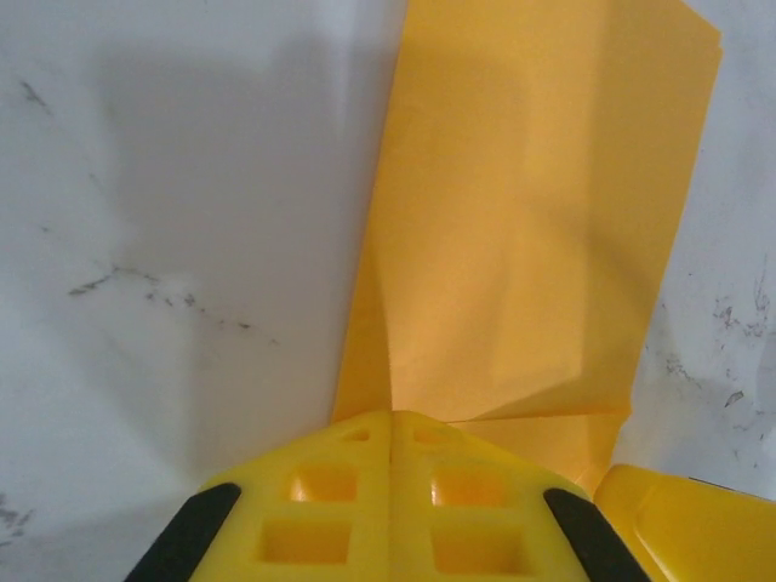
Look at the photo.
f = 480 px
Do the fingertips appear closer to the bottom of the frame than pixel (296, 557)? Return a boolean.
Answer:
false
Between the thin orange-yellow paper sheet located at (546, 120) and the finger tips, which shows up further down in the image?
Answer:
the finger tips
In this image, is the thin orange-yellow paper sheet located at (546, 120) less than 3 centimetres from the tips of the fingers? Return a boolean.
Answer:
false
